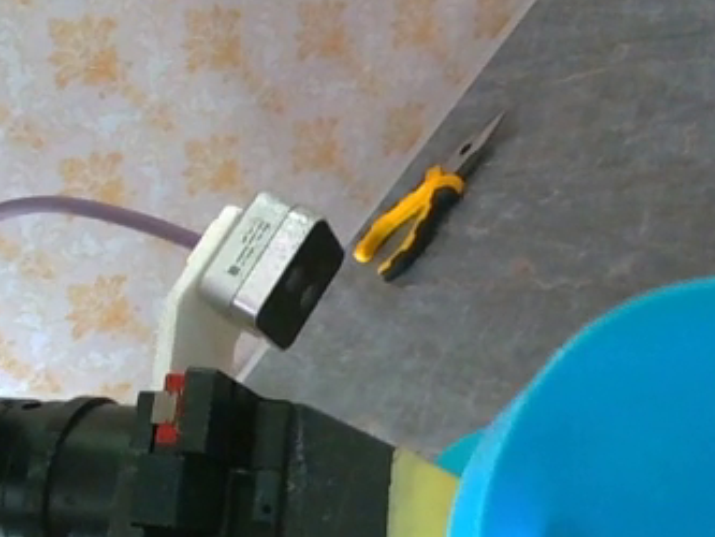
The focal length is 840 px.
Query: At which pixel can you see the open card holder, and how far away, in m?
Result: I can't find the open card holder in this picture.
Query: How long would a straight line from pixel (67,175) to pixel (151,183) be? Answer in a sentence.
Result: It's about 0.061 metres.
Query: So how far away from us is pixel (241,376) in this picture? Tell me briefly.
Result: About 0.706 metres.
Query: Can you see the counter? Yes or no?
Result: yes
